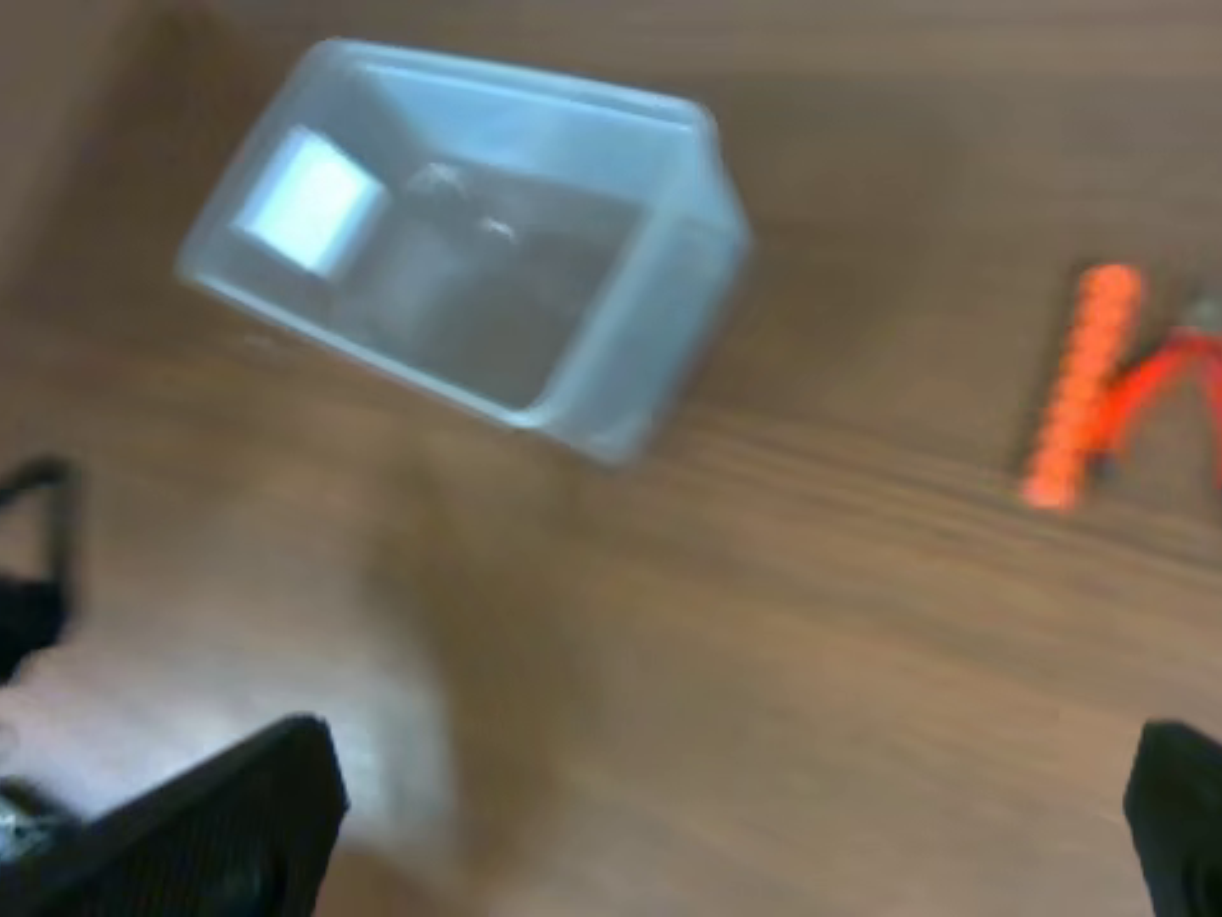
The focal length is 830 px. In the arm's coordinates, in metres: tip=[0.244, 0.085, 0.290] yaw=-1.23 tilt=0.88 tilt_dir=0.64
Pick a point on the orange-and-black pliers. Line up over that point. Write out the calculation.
Orange-and-black pliers: at (1200, 340)
Spot straight below the gripper: (960, 794)
Gap right in the picture ≈ 0.131 m
Gap up in the picture ≈ 0.198 m
Picture right, in the arm's axes = (cos(yaw), sin(yaw)) = (cos(-1.23), sin(-1.23)) = (0.334, -0.942)
Picture up, in the arm's axes = (-sin(yaw), cos(yaw)) = (0.942, 0.334)
Move = gap right × picture right + gap up × picture up = 0.131 × (0.334, -0.942) + 0.198 × (0.942, 0.334) = (0.230, -0.057) m
New position = tip + move = (0.244, 0.085) + (0.230, -0.057) = (0.474, 0.028) m
Distance to move = √(0.230² + (-0.057)²) = 0.237 m
Lined up before the move (within 0.02 m)? 0.237 ≥ 0.02, so no
